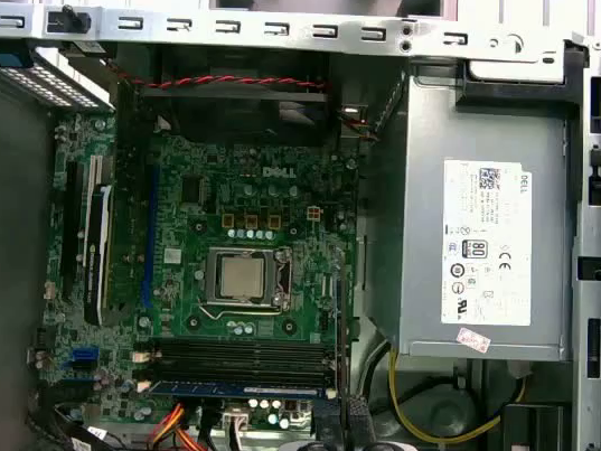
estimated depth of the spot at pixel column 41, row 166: 34.7 cm
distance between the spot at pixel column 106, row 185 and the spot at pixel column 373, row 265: 18.7 cm
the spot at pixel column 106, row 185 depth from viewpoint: 29.0 cm
